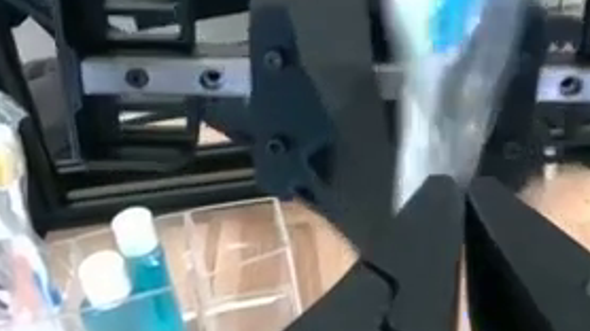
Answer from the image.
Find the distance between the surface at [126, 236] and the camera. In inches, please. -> 16.9
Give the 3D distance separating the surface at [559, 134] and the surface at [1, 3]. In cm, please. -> 42.5
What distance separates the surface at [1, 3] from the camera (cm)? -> 50.2
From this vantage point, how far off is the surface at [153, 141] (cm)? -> 21.7
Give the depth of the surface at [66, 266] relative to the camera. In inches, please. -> 22.0
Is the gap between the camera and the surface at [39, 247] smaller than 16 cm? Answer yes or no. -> no
